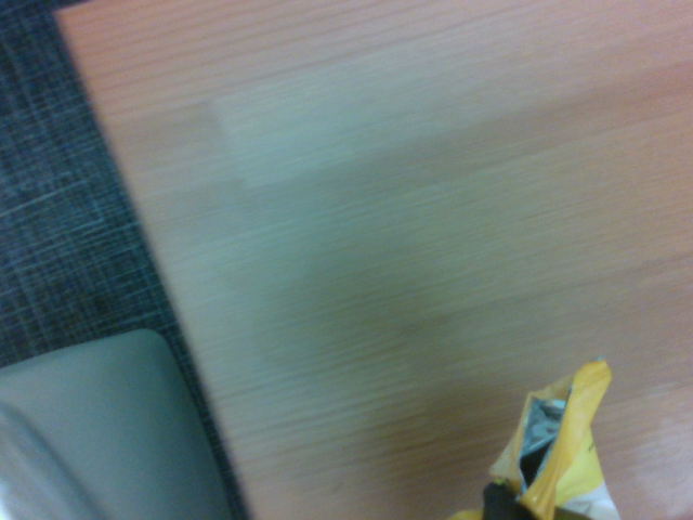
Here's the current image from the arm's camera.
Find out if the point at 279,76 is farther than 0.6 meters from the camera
No.
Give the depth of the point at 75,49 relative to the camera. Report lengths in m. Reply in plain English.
I'd estimate 0.443 meters.
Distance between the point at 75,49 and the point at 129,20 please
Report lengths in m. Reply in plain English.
roughly 0.042 meters
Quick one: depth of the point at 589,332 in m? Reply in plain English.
Maybe 0.439 meters.
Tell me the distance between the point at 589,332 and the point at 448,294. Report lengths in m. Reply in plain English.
About 0.096 meters, straight-line.
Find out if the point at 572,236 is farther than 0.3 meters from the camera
Yes.
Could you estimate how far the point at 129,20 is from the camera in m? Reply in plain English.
0.440 meters.
